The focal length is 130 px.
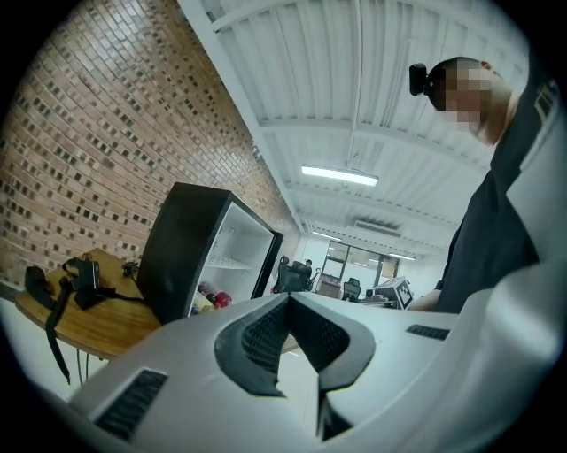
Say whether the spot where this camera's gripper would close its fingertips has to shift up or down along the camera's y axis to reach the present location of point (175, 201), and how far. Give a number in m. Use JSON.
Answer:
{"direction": "up", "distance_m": 0.140}

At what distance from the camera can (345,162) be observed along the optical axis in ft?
6.991

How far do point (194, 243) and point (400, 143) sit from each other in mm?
2144

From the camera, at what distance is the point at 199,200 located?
374mm

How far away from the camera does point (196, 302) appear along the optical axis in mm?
391

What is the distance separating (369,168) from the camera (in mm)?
2009

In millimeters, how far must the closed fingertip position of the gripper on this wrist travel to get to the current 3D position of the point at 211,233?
297

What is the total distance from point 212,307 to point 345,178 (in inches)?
85.56

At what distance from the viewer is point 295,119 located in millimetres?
1681

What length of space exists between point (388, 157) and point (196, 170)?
258.5 centimetres

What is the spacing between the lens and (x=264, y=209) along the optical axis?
2.628m

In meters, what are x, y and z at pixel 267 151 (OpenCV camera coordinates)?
(-0.303, -1.259, 2.125)

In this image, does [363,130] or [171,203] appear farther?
[363,130]

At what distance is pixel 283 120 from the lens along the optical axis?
174.7 centimetres

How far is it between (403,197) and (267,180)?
282.5 centimetres

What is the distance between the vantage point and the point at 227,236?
690mm

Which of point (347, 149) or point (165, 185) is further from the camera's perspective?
point (347, 149)

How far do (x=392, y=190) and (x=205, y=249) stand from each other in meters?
3.131

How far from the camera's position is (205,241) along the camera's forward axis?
322 millimetres

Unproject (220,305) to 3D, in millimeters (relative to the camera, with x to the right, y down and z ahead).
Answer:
(-267, 336, 472)

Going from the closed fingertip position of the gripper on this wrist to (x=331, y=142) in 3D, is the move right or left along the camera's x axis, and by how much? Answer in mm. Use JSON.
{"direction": "right", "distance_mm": 736}

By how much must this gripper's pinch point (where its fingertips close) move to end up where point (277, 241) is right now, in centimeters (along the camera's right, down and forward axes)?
(-4.6, 4.2, 61.6)

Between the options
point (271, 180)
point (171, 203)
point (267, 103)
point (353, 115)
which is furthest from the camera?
point (271, 180)

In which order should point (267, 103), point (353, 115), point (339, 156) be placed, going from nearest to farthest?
point (353, 115) → point (267, 103) → point (339, 156)

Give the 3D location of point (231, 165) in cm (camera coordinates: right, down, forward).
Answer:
(-67.9, -75.6, 156.8)

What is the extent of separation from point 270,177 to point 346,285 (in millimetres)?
3239

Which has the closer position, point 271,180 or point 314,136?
point 314,136
